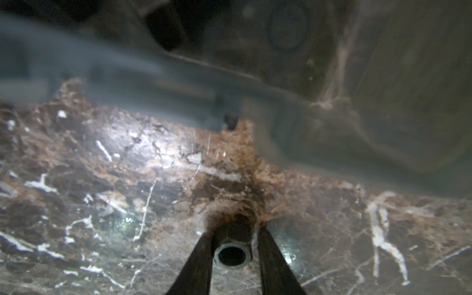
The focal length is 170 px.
Q: Verify: width of the black nut > 0.8cm?
A: Yes
